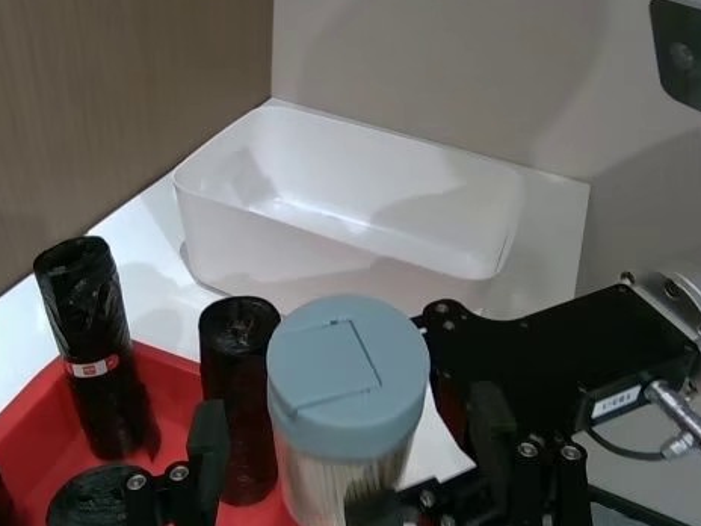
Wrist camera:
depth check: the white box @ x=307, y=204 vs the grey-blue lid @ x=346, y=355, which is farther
the white box
